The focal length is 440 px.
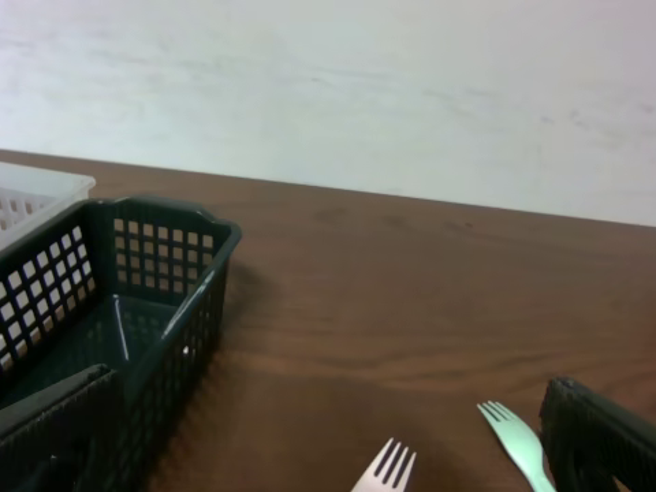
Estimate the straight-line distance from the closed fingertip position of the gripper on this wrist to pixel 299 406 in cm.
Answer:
22.0

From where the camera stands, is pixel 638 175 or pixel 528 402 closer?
pixel 528 402

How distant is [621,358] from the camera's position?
37.9cm

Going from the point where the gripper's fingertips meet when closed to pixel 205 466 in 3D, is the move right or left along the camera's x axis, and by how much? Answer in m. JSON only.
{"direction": "left", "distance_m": 0.071}

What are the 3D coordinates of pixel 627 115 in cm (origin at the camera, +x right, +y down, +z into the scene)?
(37.6, -16.3, 54.8)

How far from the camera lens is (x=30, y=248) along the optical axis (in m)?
0.28

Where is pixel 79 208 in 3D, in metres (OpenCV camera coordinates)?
(-0.180, -0.027, 0.321)

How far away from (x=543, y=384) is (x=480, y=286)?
0.426ft

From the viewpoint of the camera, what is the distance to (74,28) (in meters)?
0.51

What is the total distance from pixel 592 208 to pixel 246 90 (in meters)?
0.50

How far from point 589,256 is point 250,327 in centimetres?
42.6

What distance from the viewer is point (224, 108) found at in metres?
0.55

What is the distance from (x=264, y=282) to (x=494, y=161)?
1.171ft

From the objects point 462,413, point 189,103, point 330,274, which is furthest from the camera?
point 189,103

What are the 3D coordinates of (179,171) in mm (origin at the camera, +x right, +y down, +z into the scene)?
(-204, -102, 609)

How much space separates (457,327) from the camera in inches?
15.46

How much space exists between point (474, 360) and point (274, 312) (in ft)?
0.56

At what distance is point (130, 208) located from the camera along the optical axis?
33.6 centimetres

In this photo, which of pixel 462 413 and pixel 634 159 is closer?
pixel 462 413

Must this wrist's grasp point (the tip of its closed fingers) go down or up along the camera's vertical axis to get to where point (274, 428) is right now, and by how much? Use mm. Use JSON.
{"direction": "down", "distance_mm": 83}

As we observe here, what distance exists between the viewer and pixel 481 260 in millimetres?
499

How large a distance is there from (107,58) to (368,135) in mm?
328

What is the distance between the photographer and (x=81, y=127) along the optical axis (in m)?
0.57

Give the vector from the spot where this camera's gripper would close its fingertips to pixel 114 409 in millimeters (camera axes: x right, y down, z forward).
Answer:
(-46, 1, 0)

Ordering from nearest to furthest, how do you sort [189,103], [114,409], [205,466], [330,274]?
1. [114,409]
2. [205,466]
3. [330,274]
4. [189,103]

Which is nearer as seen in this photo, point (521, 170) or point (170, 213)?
point (170, 213)

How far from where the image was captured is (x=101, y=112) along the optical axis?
0.56 meters
